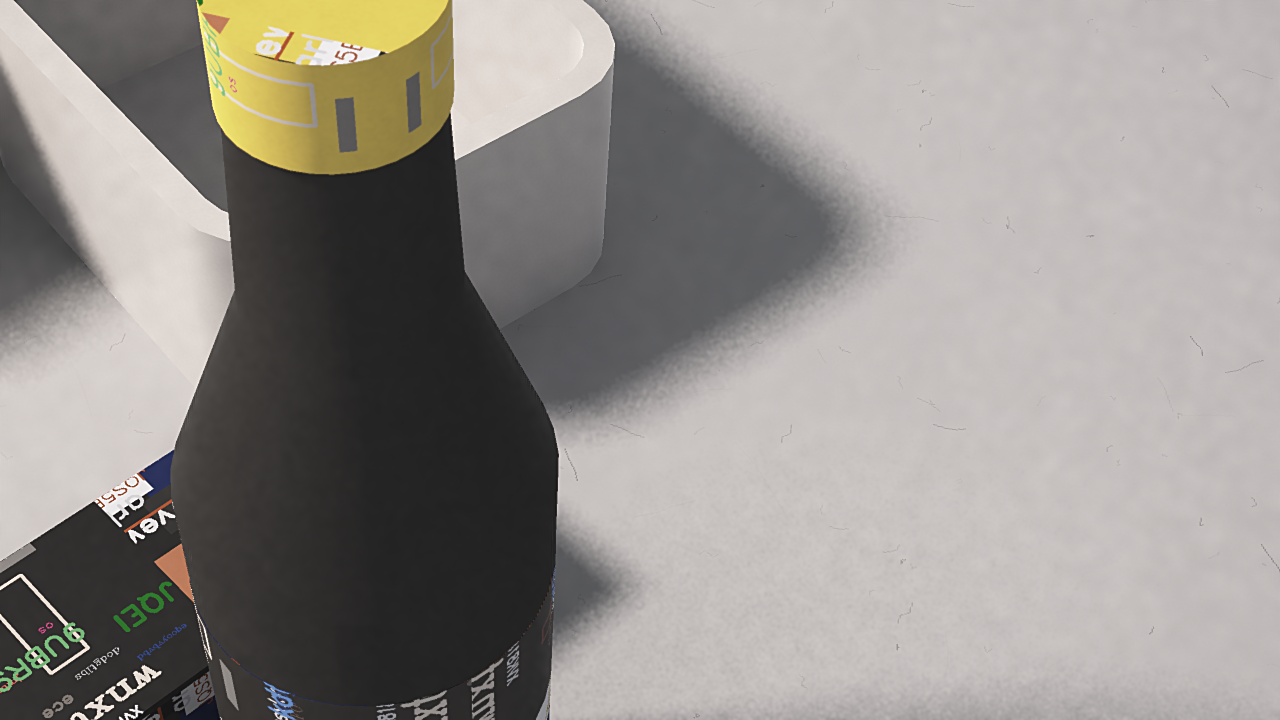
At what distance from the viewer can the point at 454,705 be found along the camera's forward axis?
0.297m

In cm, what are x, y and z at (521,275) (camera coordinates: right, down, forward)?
(-3.1, -2.2, 48.7)

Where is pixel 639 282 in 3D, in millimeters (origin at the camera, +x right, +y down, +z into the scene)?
(0, -21, 509)

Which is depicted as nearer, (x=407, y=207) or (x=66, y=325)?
(x=407, y=207)

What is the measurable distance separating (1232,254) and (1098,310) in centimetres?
4.8

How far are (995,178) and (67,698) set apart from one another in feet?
0.991

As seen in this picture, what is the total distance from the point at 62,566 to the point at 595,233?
0.173 meters

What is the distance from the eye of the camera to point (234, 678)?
0.299 metres

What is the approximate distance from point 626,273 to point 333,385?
263mm

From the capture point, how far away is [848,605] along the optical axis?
44.5cm

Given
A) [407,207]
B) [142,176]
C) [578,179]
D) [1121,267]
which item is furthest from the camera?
[1121,267]

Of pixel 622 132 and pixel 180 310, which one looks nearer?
pixel 180 310

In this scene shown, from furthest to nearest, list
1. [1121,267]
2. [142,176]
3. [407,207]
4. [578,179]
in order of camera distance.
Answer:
[1121,267] → [578,179] → [142,176] → [407,207]

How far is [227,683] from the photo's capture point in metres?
0.304

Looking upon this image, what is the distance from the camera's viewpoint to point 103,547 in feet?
1.299

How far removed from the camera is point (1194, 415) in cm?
49.0

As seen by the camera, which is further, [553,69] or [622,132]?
[622,132]

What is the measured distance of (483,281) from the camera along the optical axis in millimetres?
477

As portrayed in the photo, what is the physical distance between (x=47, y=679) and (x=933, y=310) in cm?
25.1

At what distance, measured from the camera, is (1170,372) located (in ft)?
1.637

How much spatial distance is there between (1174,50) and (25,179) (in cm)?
34.7

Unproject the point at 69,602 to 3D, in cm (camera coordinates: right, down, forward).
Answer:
(-11.8, 5.0, 38.7)

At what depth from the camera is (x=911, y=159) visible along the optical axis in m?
0.548
